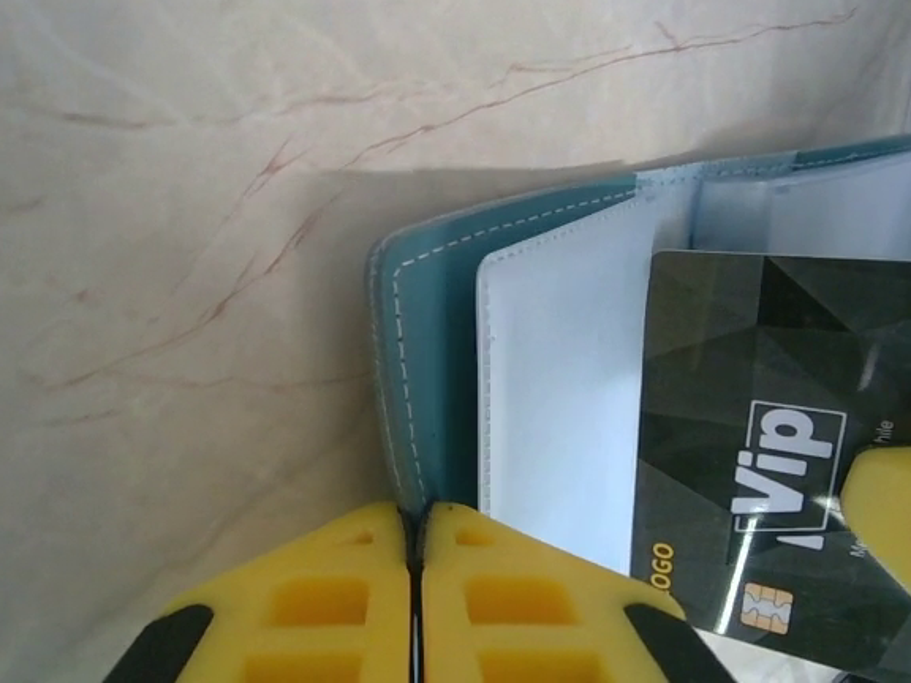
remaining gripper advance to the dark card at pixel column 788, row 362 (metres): 0.026
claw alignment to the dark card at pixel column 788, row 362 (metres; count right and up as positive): 0.066, 0.015
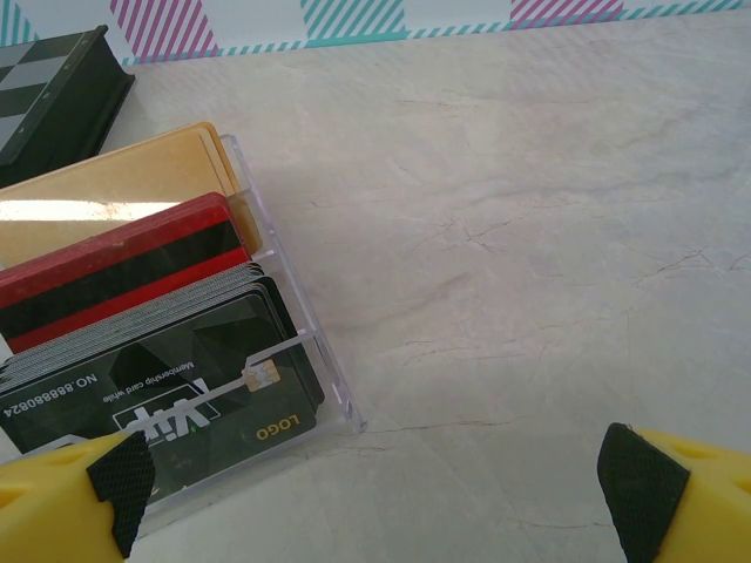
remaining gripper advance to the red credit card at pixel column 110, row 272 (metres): 0.077
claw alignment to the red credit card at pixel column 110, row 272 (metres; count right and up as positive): -0.093, 0.005
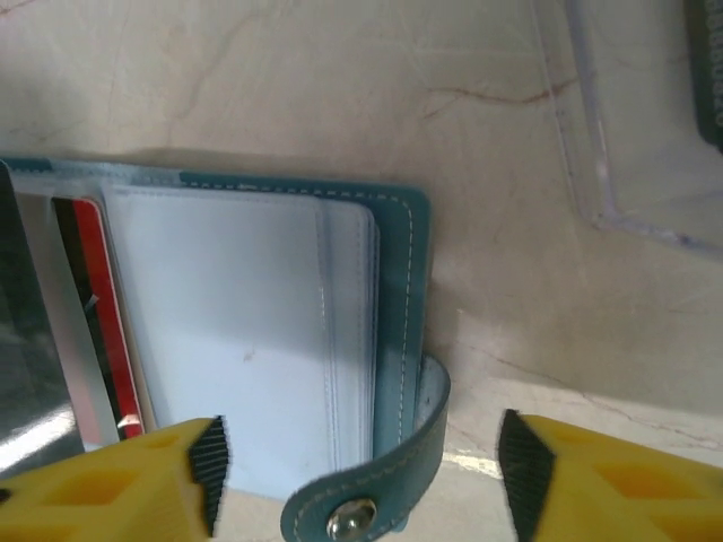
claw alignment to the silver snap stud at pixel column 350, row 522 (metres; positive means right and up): -0.002, -0.004
